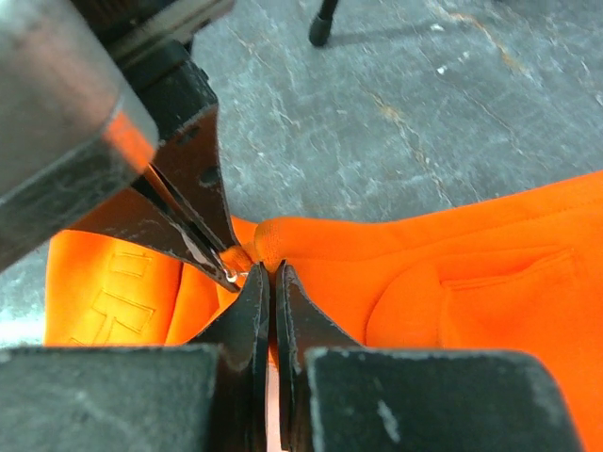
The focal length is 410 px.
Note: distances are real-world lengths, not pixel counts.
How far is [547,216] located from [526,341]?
0.072m

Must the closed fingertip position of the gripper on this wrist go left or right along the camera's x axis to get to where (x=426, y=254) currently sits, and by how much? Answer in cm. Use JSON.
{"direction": "right", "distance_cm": 7.9}

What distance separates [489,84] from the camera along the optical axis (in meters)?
0.315

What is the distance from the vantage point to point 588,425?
19.5 centimetres

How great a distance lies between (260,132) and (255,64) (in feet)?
0.254

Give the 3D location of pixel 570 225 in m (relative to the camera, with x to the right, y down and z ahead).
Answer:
(0.148, 0.000, 0.232)

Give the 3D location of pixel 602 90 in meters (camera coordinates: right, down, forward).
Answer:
(0.211, -0.095, 0.297)

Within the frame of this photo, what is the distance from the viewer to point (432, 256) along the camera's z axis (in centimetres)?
23.2

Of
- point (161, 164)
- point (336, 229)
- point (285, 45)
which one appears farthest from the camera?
point (285, 45)

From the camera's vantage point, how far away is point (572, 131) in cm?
28.7

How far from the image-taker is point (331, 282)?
0.635 feet

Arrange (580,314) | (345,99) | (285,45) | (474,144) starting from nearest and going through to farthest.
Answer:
(580,314)
(474,144)
(345,99)
(285,45)

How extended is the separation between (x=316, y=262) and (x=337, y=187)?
123mm

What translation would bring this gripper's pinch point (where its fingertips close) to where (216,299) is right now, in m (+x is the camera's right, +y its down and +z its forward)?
(-0.040, 0.026, 0.089)

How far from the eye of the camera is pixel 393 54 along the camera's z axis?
0.343 meters

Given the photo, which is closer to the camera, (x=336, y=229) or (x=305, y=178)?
(x=336, y=229)

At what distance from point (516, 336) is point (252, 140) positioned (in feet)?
0.746

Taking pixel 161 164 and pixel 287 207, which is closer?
pixel 161 164

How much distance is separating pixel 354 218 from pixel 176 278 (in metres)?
0.125

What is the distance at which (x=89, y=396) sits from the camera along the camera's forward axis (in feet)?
0.102

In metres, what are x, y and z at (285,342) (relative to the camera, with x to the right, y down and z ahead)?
(-0.003, 0.023, 0.080)

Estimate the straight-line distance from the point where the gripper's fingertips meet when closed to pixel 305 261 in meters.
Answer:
0.033

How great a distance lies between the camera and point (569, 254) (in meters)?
0.229

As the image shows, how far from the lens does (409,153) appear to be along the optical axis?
300mm

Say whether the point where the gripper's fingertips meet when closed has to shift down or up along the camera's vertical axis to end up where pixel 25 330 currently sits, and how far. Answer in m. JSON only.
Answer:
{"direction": "down", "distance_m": 0.060}

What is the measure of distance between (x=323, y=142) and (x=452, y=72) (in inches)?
4.55

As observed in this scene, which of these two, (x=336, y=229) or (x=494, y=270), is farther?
(x=494, y=270)
